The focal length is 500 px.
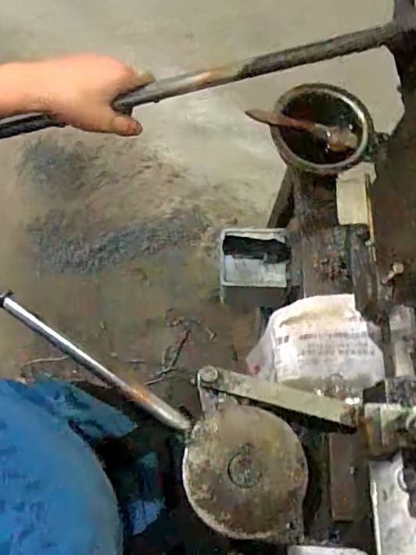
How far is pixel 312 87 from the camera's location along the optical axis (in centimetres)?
68.6

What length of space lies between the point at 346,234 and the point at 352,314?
12.1 centimetres

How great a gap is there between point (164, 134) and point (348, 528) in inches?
51.73

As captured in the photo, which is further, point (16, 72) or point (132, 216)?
point (132, 216)

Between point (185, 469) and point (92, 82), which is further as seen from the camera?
point (92, 82)

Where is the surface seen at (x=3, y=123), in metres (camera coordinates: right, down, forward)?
(-0.190, -0.143, 0.464)

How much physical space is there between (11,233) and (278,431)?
1.233 meters

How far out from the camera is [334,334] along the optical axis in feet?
1.987

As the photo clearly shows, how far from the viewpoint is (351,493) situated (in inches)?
16.25

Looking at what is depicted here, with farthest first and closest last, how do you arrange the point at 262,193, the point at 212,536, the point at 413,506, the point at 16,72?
the point at 262,193 → the point at 212,536 → the point at 16,72 → the point at 413,506

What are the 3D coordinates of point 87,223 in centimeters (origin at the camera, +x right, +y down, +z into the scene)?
(-36.0, -16.1, 149.9)

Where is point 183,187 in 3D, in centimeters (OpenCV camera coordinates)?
(-7.6, -27.3, 151.6)

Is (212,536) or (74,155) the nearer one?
(212,536)

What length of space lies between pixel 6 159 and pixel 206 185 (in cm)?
59.3

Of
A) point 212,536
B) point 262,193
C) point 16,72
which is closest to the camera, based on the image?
point 16,72

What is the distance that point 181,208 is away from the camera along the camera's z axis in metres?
1.459

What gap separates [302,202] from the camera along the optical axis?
69.7 cm

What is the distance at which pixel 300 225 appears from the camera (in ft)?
2.335

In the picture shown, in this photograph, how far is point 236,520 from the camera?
393mm

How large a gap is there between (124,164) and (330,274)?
1043 mm

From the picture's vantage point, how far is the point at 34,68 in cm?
44.2

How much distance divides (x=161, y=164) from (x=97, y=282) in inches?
16.16

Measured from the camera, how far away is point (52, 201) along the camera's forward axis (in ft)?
4.913
